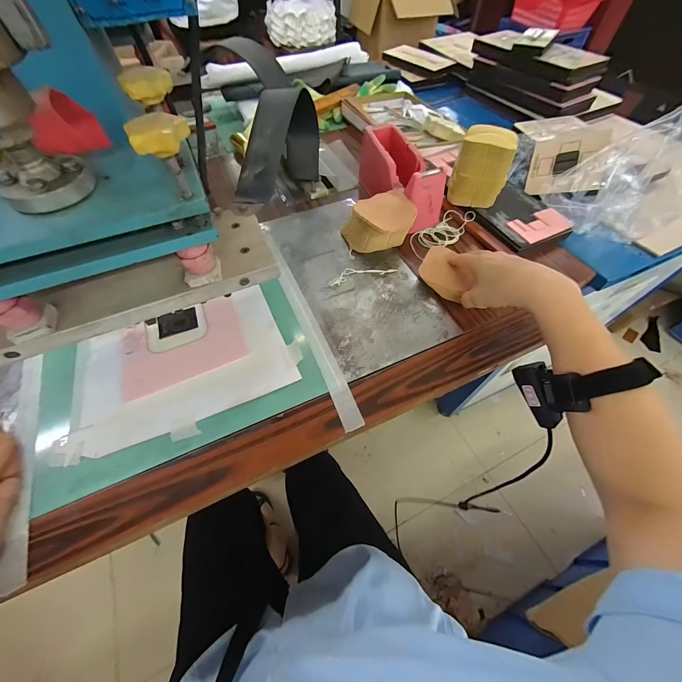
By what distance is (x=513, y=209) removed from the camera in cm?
48.7

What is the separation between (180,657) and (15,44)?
675 millimetres

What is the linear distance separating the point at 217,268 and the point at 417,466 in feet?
3.161

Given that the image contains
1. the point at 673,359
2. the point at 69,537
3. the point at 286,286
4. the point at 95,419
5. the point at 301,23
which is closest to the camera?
the point at 69,537

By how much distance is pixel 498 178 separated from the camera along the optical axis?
0.459 m

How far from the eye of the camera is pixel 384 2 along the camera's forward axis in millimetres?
1460

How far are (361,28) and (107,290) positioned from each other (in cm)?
237.6

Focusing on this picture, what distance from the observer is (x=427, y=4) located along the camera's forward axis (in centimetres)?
142.6

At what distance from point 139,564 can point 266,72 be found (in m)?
1.269

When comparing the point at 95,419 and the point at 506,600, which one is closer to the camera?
the point at 95,419

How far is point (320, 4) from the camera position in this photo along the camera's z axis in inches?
63.07

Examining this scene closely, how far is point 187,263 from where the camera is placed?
0.901ft

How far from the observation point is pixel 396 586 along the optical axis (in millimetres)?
434

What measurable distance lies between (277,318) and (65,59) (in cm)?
42.0

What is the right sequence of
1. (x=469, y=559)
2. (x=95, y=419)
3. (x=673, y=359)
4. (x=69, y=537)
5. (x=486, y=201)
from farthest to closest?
(x=673, y=359) > (x=469, y=559) > (x=486, y=201) > (x=95, y=419) > (x=69, y=537)

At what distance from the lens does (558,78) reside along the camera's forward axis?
2.028 ft

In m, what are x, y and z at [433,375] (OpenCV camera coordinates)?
(0.116, 0.043, 0.358)

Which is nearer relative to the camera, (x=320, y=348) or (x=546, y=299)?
(x=546, y=299)

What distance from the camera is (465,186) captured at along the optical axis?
48.0 cm

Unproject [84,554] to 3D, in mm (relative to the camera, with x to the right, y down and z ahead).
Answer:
(-242, 201, 271)

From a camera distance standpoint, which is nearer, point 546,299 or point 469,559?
point 546,299

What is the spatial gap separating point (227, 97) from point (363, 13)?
168.8cm

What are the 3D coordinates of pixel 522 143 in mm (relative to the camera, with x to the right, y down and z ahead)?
(351, -381, 553)
